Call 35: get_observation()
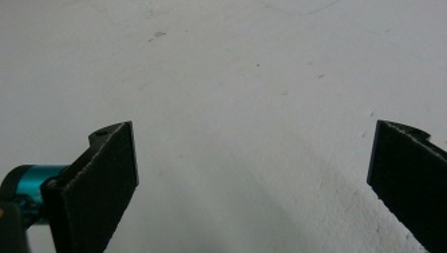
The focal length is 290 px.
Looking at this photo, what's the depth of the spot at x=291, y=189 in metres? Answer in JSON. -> {"result_m": 0.150}
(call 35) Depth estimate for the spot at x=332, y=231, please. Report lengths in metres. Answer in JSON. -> {"result_m": 0.137}
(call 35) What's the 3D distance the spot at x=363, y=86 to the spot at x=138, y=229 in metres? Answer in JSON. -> {"result_m": 0.166}
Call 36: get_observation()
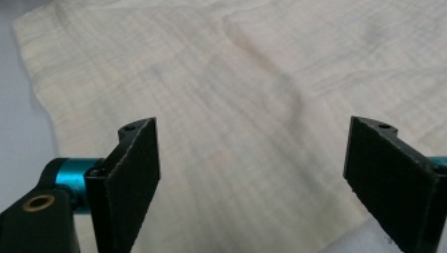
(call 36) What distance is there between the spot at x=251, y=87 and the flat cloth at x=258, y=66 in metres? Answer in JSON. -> {"result_m": 0.019}
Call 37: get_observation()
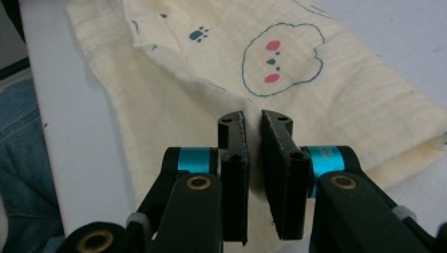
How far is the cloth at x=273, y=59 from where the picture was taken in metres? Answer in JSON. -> {"result_m": 0.176}
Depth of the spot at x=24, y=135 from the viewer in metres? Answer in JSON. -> {"result_m": 0.313}
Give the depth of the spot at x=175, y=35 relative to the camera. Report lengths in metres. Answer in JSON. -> {"result_m": 0.218}
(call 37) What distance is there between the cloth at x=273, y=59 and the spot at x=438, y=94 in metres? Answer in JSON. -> {"result_m": 0.089}
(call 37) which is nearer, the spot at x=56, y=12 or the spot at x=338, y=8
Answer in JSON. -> {"result": "spot at x=338, y=8"}
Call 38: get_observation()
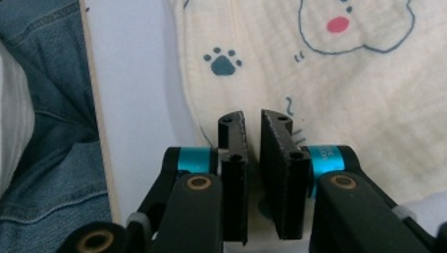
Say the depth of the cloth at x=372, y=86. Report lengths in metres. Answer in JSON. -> {"result_m": 0.117}
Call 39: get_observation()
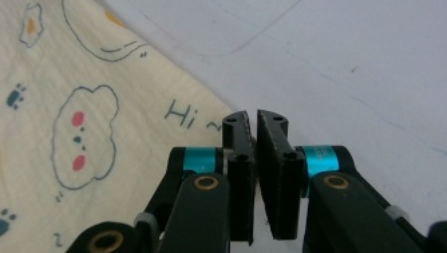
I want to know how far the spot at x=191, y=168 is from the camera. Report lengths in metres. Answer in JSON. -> {"result_m": 0.084}
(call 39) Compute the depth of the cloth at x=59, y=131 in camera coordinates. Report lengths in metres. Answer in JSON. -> {"result_m": 0.168}
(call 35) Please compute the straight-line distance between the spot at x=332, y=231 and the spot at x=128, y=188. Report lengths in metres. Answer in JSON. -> {"result_m": 0.097}
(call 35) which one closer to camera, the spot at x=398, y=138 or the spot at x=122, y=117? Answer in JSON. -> {"result": "spot at x=398, y=138"}
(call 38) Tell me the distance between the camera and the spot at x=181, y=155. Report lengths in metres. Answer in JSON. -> {"result_m": 0.086}
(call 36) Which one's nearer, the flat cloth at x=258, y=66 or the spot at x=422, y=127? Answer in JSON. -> {"result": "spot at x=422, y=127"}
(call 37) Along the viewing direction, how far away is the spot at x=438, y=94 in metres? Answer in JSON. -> {"result_m": 0.151}
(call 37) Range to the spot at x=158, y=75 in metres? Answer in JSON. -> {"result_m": 0.202}
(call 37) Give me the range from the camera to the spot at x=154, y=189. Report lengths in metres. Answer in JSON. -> {"result_m": 0.076}
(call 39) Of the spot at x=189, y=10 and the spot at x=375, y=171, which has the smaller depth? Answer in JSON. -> {"result": "spot at x=375, y=171"}
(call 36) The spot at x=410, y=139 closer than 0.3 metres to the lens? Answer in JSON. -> {"result": true}
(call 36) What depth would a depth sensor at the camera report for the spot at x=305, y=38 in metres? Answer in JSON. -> {"result_m": 0.195}
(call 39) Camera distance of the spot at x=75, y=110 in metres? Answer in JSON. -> {"result_m": 0.171}
